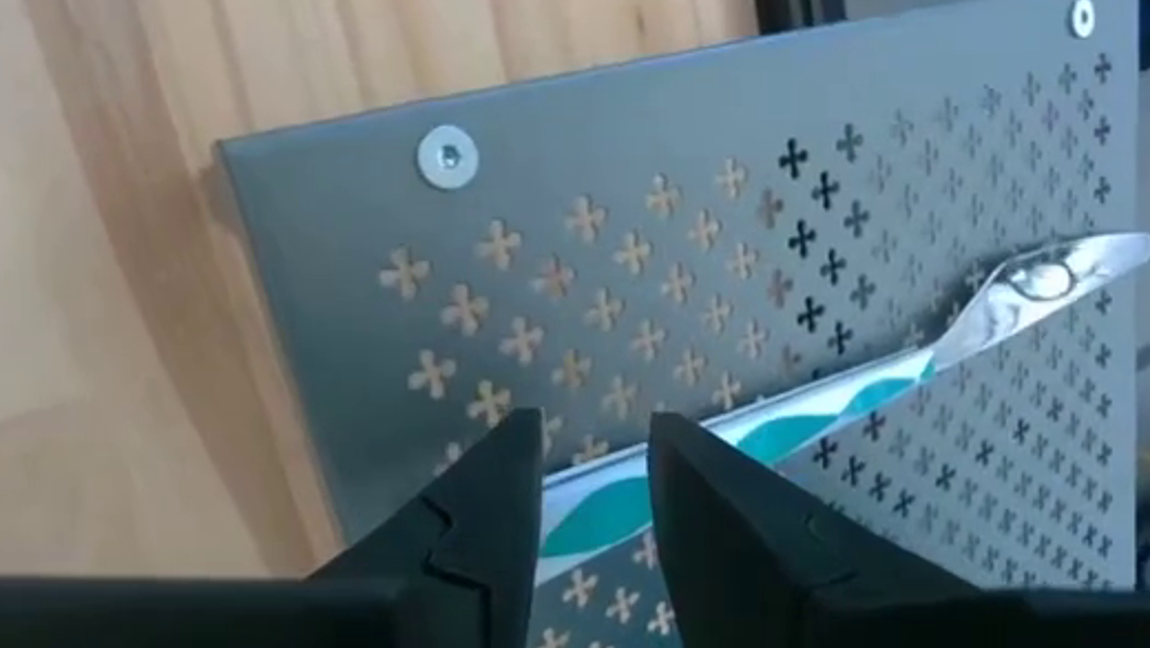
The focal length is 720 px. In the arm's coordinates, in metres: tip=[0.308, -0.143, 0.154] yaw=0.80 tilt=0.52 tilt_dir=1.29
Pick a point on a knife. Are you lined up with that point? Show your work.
Knife: pixel (832, 410)
Going straight down, the gripper lands at: (566, 414)
Gap right in the picture ≈ 0.057 m
Gap up in the picture ≈ -0.004 m
Picture right, in the arm's axes = (cos(yaw), sin(yaw)) = (cos(0.80), sin(0.80)) = (0.697, 0.717)
Picture up, in the arm's axes = (-sin(yaw), cos(yaw)) = (-0.717, 0.697)
Move = gap right × picture right + gap up × picture up = 0.057 × (0.697, 0.717) + (-0.004) × (-0.717, 0.697) = (0.043, 0.038) m
New position = tip + move = (0.308, -0.143) + (0.043, 0.038) = (0.351, -0.105) m
Distance to move = √(0.043² + 0.038²) = 0.057 m
Lined up (within 0.02 m)? 0.057 ≥ 0.02, so no
